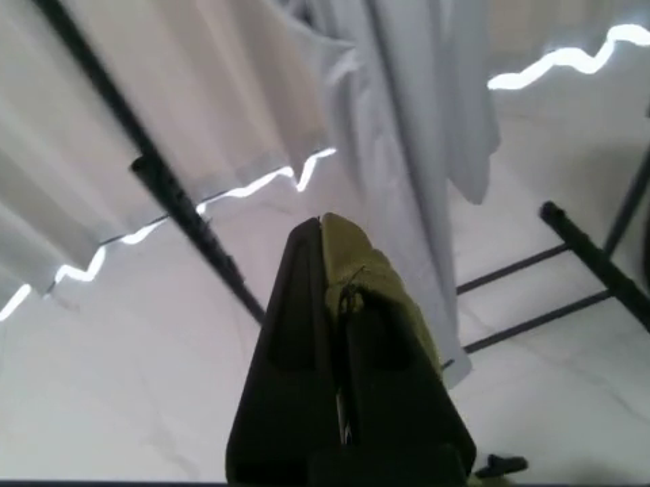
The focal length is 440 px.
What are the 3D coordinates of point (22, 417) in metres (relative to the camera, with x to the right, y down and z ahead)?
(-0.854, 0.493, 1.158)

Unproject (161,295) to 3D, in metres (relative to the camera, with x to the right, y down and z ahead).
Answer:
(-0.504, 0.161, 1.315)

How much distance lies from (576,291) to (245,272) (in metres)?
0.842

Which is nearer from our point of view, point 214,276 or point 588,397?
point 588,397

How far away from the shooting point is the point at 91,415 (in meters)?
1.124

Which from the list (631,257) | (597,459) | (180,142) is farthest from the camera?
(180,142)

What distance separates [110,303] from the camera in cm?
133.8

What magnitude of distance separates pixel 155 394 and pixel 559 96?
149.6cm

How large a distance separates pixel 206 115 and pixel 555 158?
3.281ft

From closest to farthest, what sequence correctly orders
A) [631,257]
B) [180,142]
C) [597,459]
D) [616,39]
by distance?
[597,459], [631,257], [180,142], [616,39]

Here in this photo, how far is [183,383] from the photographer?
1.129m

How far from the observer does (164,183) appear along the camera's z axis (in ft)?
1.638

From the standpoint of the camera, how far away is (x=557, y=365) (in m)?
0.977

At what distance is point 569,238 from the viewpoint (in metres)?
1.126

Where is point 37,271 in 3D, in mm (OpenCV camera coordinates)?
(-944, 91, 1356)

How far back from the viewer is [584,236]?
110.4cm

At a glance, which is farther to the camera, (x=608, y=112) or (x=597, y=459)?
(x=608, y=112)

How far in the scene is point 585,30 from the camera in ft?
4.836

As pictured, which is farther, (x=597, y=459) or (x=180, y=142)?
(x=180, y=142)

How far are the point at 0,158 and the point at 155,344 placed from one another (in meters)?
0.663

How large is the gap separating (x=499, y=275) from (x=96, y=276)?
48.39 inches

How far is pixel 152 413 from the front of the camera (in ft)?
3.598

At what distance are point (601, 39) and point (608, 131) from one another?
39.5cm
